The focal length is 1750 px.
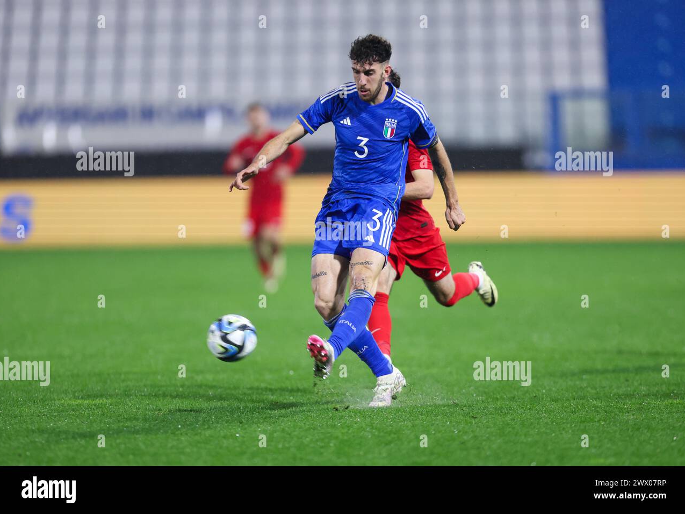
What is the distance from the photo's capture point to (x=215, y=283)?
27.6 metres

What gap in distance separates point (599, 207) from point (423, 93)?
35.3 feet

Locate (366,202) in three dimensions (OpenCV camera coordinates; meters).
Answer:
(0.15, -0.33, 10.67)

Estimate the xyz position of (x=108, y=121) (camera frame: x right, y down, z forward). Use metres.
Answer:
(-6.60, -3.81, 49.29)

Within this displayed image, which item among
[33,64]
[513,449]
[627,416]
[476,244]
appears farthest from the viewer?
[33,64]

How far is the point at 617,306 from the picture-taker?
21216 mm

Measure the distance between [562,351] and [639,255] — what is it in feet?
64.3

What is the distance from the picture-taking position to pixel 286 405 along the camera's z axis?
10742 millimetres

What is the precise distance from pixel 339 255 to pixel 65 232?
115 feet

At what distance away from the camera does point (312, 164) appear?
4509 centimetres

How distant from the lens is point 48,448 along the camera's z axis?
834cm

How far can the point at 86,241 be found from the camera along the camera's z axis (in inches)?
1790

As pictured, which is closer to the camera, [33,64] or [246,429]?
[246,429]

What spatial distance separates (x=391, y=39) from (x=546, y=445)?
48.3 m

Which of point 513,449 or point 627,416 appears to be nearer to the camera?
point 513,449

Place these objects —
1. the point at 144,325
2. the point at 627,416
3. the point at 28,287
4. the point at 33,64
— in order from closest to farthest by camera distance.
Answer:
the point at 627,416 < the point at 144,325 < the point at 28,287 < the point at 33,64

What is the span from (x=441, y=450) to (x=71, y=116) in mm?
42462

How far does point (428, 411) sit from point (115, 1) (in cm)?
4854

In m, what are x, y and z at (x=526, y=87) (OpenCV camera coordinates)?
(5.62, -5.18, 53.46)

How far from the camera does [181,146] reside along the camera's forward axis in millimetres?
47753

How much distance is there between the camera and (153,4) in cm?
5722

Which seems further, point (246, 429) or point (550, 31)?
point (550, 31)

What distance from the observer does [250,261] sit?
120ft
